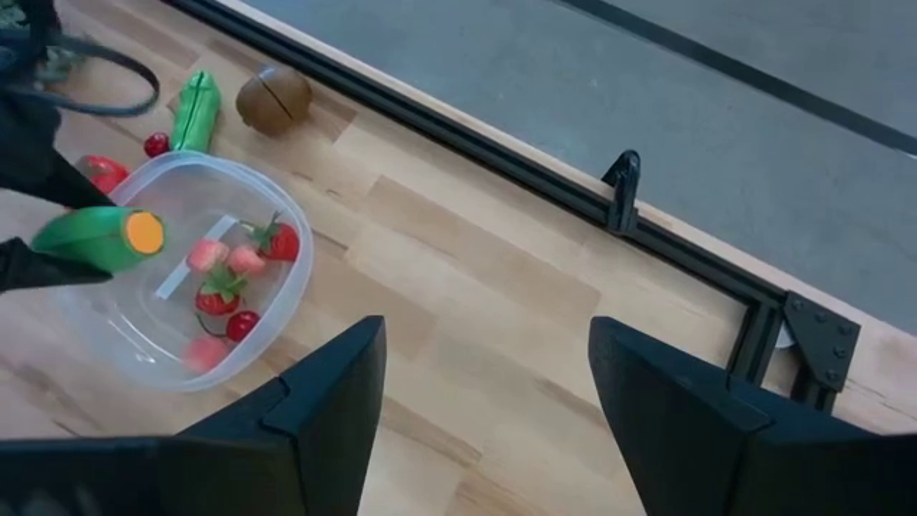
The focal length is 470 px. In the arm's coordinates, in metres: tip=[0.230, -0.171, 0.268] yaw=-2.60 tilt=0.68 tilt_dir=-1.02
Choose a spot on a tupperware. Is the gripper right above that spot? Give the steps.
Tupperware: pixel (287, 308)
Spot straight below the gripper: (472, 392)
Offset right in the picture ≈ -0.139 m
Offset up in the picture ≈ 0.057 m
Picture right, in the arm's axes = (cos(yaw), sin(yaw)) = (cos(-2.60), sin(-2.60)) = (-0.857, -0.516)
Picture up, in the arm's axes = (-sin(yaw), cos(yaw)) = (0.516, -0.857)
Move = offset right × picture right + offset up × picture up = -0.139 × (-0.857, -0.516) + 0.057 × (0.516, -0.857) = (0.149, 0.023) m
Target = tip + move = (0.230, -0.171) + (0.149, 0.023) = (0.379, -0.148) m
Length of the move = √(0.149² + 0.023²) = 0.151 m
Lined up (within 0.02 m)? 0.151 ≥ 0.02, so no
